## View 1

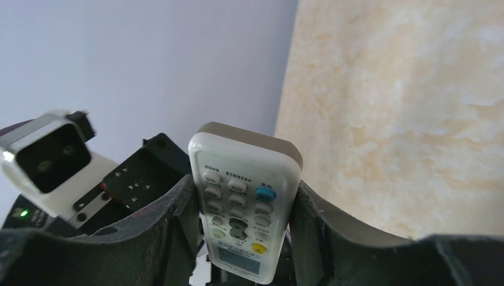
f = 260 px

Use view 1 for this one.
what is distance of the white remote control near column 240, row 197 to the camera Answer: Around 114 millimeters.
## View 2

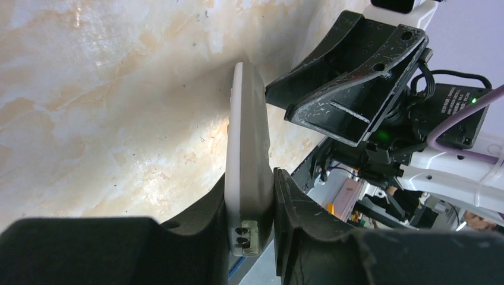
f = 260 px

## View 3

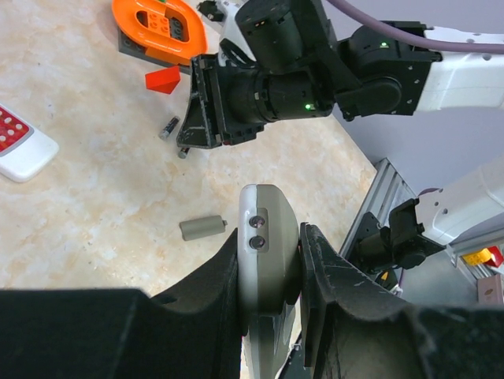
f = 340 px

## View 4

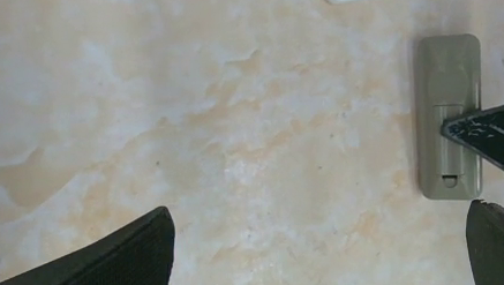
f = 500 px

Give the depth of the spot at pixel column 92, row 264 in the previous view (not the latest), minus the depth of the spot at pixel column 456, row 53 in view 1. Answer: 129 millimeters.
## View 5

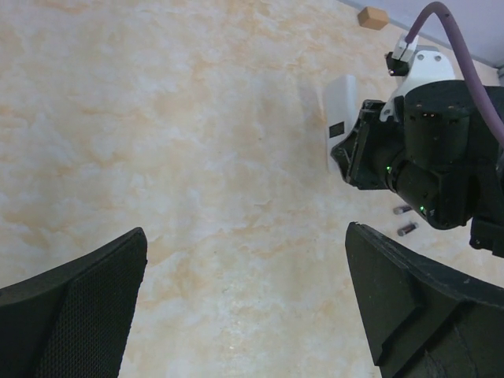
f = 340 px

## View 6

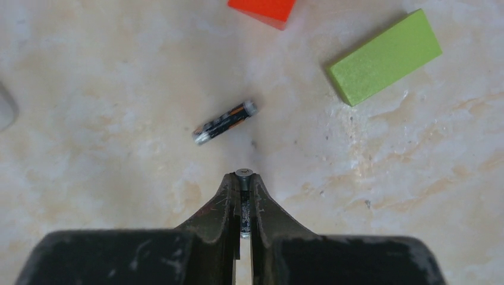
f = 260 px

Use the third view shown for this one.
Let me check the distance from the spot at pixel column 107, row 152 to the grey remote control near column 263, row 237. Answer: Around 344 millimeters.
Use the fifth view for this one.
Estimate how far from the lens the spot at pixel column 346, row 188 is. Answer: Around 507 millimeters.
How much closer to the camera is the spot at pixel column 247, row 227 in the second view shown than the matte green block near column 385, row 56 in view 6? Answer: 29 millimeters.
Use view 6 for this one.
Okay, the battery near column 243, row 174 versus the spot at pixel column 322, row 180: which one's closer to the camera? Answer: The battery near column 243, row 174.
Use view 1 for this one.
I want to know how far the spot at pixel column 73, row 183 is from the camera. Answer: Around 193 millimeters.
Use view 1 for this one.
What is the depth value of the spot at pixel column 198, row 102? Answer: Around 654 millimeters.
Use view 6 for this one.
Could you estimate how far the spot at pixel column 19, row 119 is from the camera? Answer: Around 174 millimeters.
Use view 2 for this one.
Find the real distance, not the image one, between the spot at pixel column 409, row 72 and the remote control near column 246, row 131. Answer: Around 166 millimeters.
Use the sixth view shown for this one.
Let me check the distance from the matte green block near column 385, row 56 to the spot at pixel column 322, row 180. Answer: Around 81 millimeters.
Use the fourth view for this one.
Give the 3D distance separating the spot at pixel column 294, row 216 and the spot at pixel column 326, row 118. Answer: Around 76 millimeters.
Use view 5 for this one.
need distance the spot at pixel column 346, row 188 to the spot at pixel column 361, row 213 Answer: Around 43 millimeters.
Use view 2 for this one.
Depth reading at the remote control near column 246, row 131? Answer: Around 128 millimeters.
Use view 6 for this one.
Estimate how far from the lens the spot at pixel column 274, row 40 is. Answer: Around 145 millimeters.
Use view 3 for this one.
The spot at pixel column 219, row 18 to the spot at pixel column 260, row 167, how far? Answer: Around 242 millimeters.
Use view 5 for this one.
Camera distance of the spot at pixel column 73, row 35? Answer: Around 386 millimeters.
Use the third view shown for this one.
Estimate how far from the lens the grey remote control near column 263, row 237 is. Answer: Around 111 millimeters.
